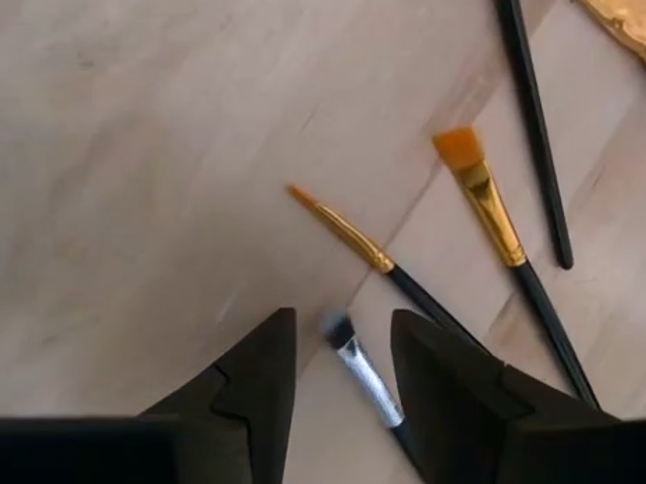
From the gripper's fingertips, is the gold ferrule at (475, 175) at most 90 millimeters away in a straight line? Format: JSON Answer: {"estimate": true}
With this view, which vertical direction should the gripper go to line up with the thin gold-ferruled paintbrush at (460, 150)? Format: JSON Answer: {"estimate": "up"}
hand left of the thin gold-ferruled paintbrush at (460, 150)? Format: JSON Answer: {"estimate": true}
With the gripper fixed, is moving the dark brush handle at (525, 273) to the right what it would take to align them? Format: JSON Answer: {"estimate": false}
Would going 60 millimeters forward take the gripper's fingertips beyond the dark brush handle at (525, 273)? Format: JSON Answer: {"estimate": true}
